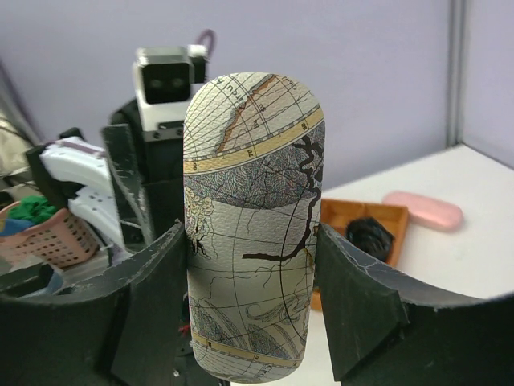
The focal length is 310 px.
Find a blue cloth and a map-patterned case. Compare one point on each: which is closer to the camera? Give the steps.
Blue cloth: pixel (13, 227), depth ≈ 84.7 cm
Map-patterned case: pixel (254, 125), depth ≈ 12.0 cm
Comparison: 12.0 < 84.7
Answer: map-patterned case
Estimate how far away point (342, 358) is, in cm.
9.5
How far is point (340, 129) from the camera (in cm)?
82.8
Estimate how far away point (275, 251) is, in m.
0.132
